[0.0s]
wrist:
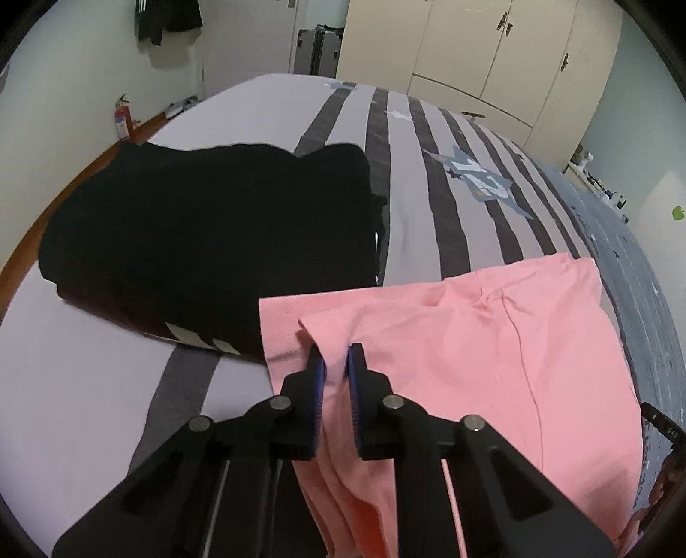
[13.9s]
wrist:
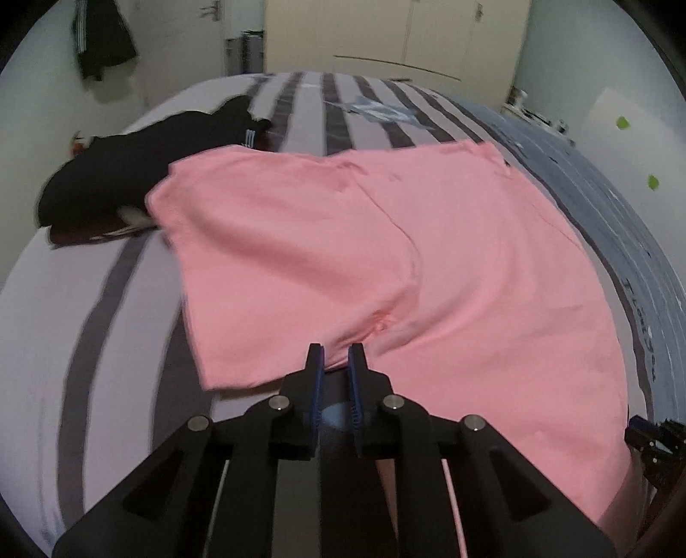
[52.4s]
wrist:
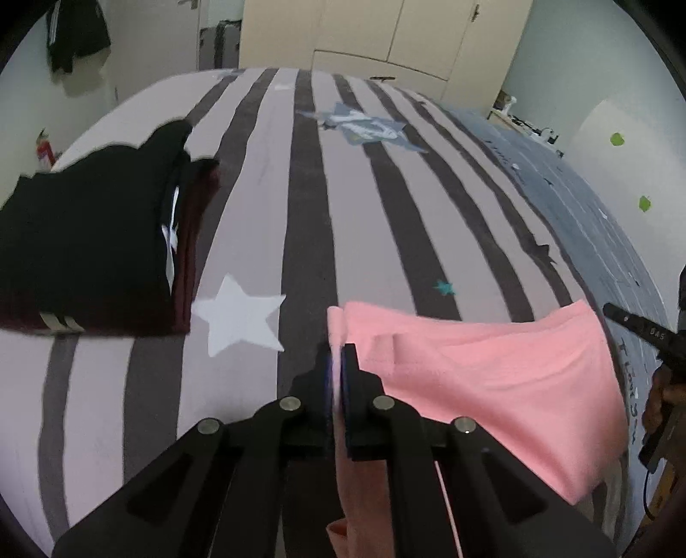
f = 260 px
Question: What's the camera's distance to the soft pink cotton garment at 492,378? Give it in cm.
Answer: ~15.2 centimetres.

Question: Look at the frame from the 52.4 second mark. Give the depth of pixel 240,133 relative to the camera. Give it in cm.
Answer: ~30.8 centimetres.

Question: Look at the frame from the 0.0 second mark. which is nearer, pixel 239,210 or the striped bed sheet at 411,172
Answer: Pixel 239,210.

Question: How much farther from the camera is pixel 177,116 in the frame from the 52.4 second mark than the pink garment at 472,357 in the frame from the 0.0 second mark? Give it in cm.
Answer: 17.4 centimetres.

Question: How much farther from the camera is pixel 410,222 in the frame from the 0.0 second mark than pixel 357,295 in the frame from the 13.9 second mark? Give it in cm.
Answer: 11.5 centimetres.

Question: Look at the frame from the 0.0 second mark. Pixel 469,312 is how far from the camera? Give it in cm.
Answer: ~18.6 centimetres.

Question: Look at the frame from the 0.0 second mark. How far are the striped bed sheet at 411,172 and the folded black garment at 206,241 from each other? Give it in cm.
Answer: ~29.9 centimetres.

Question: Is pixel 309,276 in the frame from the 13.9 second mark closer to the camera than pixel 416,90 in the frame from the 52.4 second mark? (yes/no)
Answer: Yes.

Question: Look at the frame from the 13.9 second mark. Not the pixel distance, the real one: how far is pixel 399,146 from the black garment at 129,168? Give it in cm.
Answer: ~34.2 centimetres.

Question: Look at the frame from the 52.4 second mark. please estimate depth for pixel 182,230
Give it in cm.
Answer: ~16.2 centimetres.

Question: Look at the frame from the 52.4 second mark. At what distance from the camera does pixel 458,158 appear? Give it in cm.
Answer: ~39.0 centimetres.

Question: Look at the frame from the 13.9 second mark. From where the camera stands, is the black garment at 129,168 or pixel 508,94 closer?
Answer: The black garment at 129,168.

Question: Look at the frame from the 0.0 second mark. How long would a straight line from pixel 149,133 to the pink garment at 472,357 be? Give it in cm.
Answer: ~201.9 centimetres.

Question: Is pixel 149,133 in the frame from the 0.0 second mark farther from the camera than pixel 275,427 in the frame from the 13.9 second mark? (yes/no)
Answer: Yes.

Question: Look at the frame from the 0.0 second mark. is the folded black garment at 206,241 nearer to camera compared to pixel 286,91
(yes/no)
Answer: Yes.

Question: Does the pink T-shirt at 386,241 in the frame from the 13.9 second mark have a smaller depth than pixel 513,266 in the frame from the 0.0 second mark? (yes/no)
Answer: Yes.

